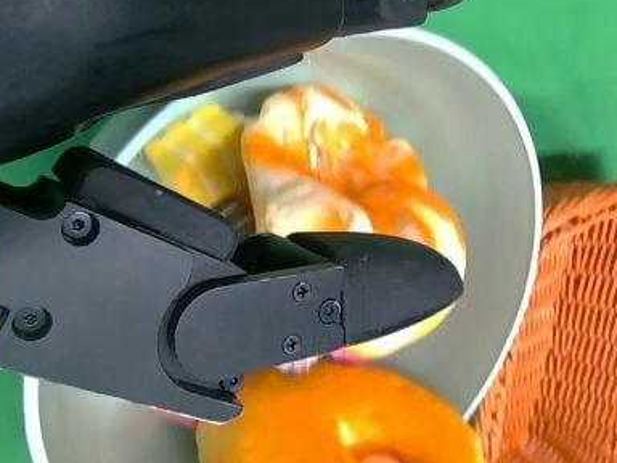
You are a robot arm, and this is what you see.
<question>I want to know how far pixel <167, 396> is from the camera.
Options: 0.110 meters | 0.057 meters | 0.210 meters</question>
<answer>0.110 meters</answer>
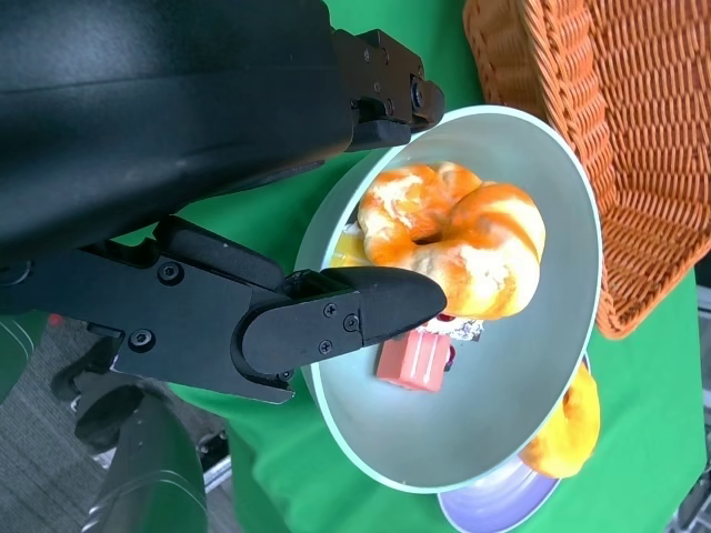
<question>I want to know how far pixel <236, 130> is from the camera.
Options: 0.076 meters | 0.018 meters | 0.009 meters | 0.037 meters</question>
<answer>0.076 meters</answer>
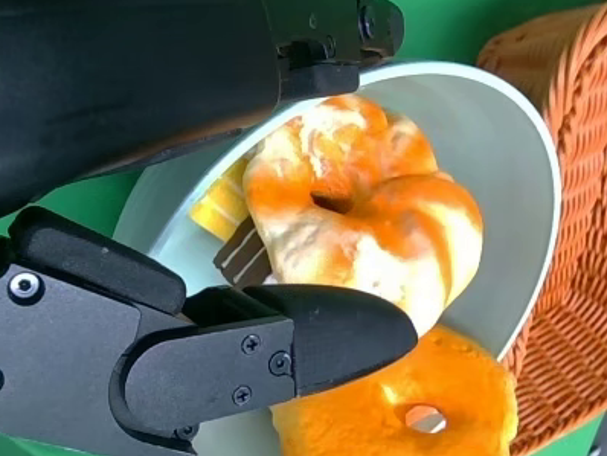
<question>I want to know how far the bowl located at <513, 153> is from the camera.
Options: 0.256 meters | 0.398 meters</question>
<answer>0.256 meters</answer>
